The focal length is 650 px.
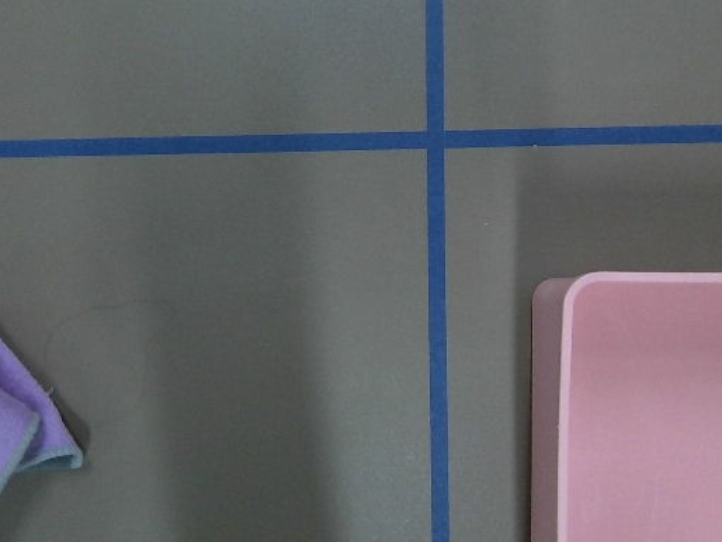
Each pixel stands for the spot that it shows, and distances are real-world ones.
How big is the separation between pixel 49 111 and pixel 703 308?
1.285 ft

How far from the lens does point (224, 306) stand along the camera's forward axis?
0.380 m

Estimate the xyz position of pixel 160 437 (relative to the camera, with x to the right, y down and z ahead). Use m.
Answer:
(-0.117, 0.097, 0.385)

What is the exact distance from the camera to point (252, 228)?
14.84 inches

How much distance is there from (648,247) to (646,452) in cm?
11.7

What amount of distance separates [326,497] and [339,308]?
0.111 m

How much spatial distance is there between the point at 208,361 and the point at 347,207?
121mm

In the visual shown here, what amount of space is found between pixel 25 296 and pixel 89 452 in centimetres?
9.9

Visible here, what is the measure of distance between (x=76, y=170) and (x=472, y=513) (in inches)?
11.97

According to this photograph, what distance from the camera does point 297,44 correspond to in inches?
14.59

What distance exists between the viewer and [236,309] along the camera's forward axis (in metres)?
0.380

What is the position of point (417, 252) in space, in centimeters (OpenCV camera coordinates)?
(3.3, -1.1, 37.3)

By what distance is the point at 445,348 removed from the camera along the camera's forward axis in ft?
1.231

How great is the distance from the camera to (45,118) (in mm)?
379

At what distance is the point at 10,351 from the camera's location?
14.88 inches

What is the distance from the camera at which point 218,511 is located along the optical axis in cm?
38.6

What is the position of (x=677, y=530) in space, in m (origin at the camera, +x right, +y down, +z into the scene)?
(0.181, 0.148, 0.372)

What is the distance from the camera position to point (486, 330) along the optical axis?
373 millimetres
